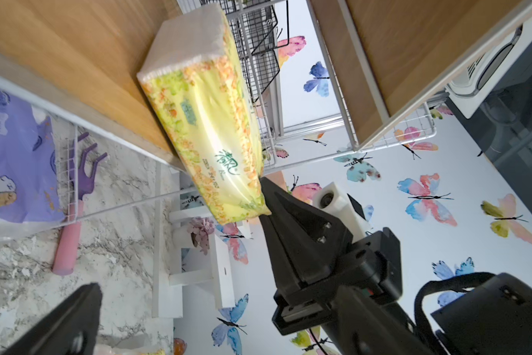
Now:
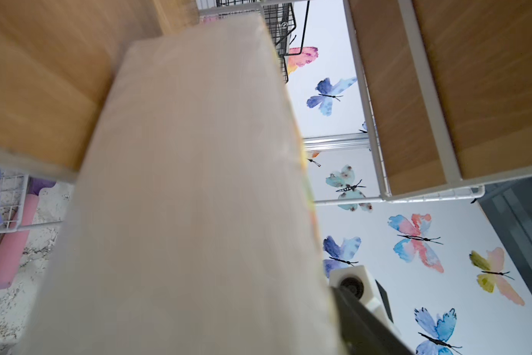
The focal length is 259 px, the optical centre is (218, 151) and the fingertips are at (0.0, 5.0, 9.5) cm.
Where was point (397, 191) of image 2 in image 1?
[361, 141]
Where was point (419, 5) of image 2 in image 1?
out of view
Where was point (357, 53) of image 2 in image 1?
[321, 38]
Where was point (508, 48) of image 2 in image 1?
[393, 25]
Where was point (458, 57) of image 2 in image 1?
[374, 33]
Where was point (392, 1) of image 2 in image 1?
out of view
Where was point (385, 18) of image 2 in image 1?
[333, 8]
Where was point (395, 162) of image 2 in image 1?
[358, 119]
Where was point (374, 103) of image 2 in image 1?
[338, 76]
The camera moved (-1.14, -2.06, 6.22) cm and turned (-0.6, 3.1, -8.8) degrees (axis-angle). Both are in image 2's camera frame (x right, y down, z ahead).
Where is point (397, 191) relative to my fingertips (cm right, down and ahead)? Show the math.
In image 1: (361, 141)
Lens distortion: small
With the camera's turn undone = (361, 141) rotated by (0.6, -3.1, 8.8) degrees = (343, 159)
Parallax in x = 343 − 397 = -54 px
Pixels from centre = 343 − 218 = 125 px
Depth = (focal length × move right − pixels from centre × move ahead) ÷ parallax = (259 × (-1.14) − 125 × 6.22) ÷ (-54) = (-295.26 − 777.5) ÷ (-54) = -1072.76 ÷ (-54) = 19.9 cm
Right of the camera ≈ 13.8 cm
Down from the camera ≈ 2.8 cm
From the fingertips = (right, down, depth) − fingertips = (13.8, 2.8, 19.9) − (0.0, 5.0, 9.5) = (13.8, -2.2, 10.4) cm
Would the fingertips close on that exact spot? no
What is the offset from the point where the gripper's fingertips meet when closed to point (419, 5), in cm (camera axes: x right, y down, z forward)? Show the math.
In image 1: out of view, so can't triangulate
Depth ≈ 16.9 cm
Right of the camera ≈ 13.2 cm
Down from the camera ≈ -9.0 cm
From the fingertips = (right, down, depth) − fingertips = (13.2, -9.0, 16.9) − (0.0, 5.0, 9.5) = (13.2, -14.0, 7.4) cm
Would the fingertips close on that exact spot? no
